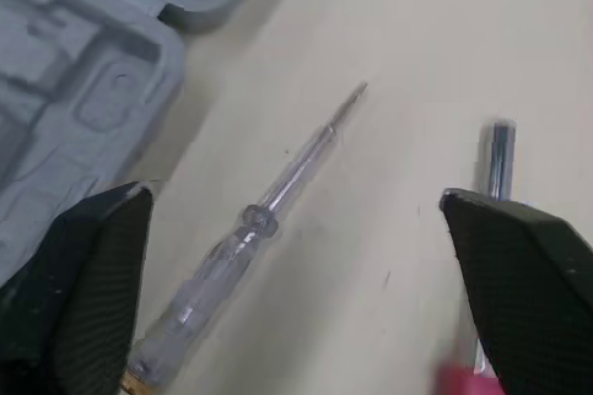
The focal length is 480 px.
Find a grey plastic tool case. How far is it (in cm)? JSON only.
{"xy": [19, 17], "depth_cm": 17.2}
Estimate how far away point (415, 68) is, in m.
0.194
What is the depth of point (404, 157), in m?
0.186
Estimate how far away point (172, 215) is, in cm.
17.3
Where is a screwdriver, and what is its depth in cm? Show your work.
Pixel: (157, 357)
Opposite edges: (131, 394), (310, 138)
Size in the image = √((310 − 131)² + (394 − 138)²) = 312 px
True size ≈ 10.9 cm
Distance = focal length × true size ÷ size in the image = 480 × 10.9 ÷ 312 = 16.8 cm
